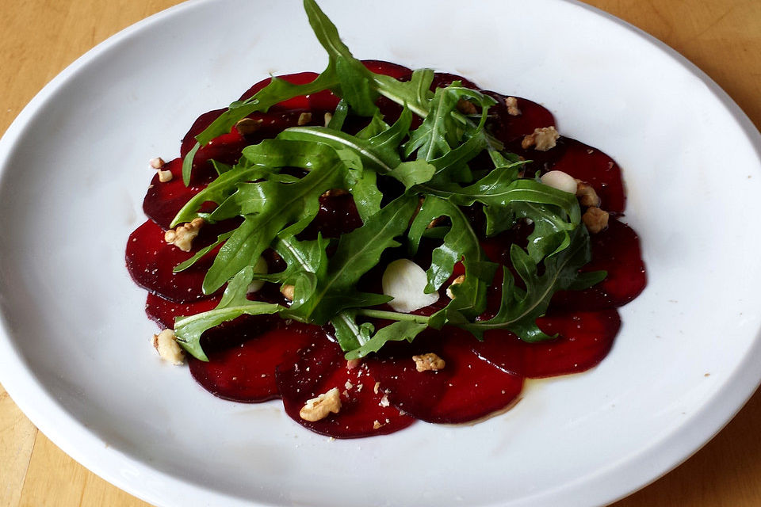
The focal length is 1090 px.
Input: I want to know how far the beetroot slice @ (447, 383) is from the camera. (in centimeters) Just the number.
Output: 39.1
Input: For this image, determine the depth of the arugula stem @ (393, 315). (in centimeters) Just the number.
Output: 39.6
Input: Could you estimate how far the arugula leaf @ (276, 204) is from the camera, in centimeters? Just the number.
Output: 40.8
Input: how far away is the spot at pixel (207, 44) from the camera in this shot
(in centimeters) Just the number.
Output: 51.7
Input: Out of the spot at pixel (588, 376) and the spot at pixel (658, 161), which one is the farther away?
Output: spot at pixel (658, 161)
Input: how about the spot at pixel (635, 325), is it farther than 27 centimeters from the camera
Output: Yes
